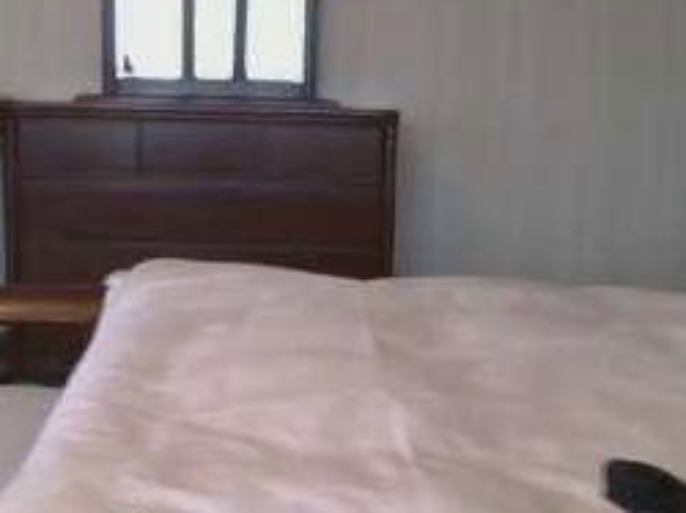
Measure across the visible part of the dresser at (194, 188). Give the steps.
Real size ≈ 113.4 cm
Endpoints: (5, 194), (392, 183)
Size in pixels = √((392 − 5)² + (194 − 183)²) = 387 px
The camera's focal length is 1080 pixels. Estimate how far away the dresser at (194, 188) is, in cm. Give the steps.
Depth = focal length × real size ÷ size in pixels = 1080 × 113.4 ÷ 387 = 316.5 cm
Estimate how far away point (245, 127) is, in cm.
316.5
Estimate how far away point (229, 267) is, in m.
1.681
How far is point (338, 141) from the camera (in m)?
3.191
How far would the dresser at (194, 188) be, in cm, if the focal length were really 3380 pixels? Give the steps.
Depth = focal length × real size ÷ size in pixels = 3380 × 113.4 ÷ 387 = 990.4 cm
